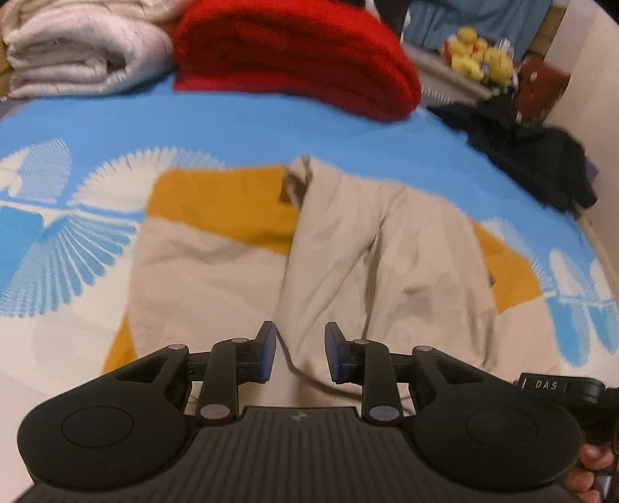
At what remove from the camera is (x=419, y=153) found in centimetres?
56.9

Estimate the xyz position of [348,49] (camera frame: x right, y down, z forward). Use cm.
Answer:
(8.5, -38.7, 42.2)

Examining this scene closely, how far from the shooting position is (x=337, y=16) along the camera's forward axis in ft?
1.311

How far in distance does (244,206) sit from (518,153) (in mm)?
854

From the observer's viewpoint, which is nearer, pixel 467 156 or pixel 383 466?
pixel 383 466

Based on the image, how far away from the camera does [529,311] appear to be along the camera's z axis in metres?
0.330

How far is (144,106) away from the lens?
0.459 meters

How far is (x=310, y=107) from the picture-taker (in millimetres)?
561

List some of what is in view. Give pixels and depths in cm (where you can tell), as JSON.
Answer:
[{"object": "whitish folded blanket", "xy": [77, 54]}, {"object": "red folded blanket", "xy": [294, 50], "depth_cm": 42.6}]

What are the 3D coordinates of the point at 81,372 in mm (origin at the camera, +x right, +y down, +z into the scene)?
(-210, 107, 197)

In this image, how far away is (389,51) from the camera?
446 mm

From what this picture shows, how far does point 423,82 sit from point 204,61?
848mm

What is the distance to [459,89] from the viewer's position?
0.875 metres

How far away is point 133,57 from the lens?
382 mm

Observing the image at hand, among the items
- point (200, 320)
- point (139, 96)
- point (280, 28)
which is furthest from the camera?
point (139, 96)

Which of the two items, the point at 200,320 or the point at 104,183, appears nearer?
the point at 200,320

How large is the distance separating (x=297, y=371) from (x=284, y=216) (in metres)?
0.165

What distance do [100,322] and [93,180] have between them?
226 mm
